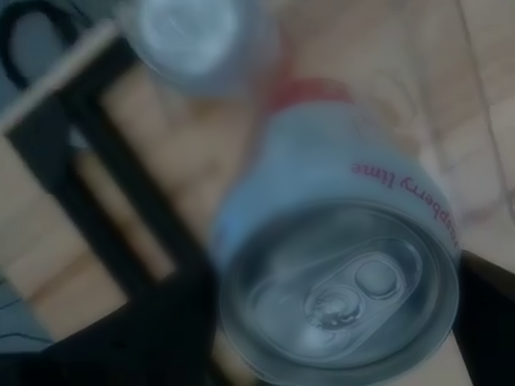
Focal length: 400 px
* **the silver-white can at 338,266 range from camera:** 0.084 m
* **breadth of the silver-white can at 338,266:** 0.059 m
